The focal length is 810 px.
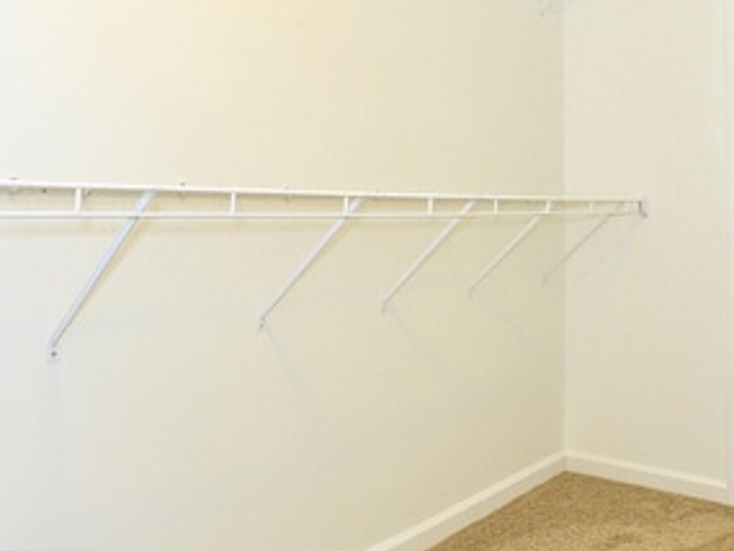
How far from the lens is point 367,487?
2114 millimetres

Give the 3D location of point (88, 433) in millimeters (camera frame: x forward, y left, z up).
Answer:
(1450, 509, -287)

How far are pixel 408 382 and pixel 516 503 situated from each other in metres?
0.75

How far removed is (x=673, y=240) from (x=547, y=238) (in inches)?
15.8

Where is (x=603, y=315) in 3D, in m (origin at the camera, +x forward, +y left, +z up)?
(2.96, -0.82, -0.14)

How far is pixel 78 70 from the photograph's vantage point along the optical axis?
4.55 ft

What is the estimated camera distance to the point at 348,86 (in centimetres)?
198

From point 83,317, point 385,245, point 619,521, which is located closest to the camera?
point 83,317

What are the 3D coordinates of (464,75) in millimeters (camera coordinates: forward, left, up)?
(2418, -283, 595)

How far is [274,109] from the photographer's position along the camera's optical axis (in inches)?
70.1

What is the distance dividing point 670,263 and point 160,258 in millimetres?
1890

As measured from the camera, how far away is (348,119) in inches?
78.1

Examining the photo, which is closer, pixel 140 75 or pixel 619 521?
pixel 140 75

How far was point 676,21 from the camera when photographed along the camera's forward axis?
2743mm

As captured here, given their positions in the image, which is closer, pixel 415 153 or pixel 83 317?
pixel 83 317

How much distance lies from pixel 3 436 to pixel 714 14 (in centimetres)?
245

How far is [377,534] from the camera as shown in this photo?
216cm

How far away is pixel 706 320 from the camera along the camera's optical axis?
276 cm

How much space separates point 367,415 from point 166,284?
0.75 meters

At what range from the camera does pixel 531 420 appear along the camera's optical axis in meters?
2.86

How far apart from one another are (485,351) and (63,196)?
5.09 feet

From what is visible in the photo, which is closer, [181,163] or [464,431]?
[181,163]

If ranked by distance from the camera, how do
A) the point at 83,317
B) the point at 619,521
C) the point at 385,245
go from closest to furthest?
the point at 83,317 → the point at 385,245 → the point at 619,521
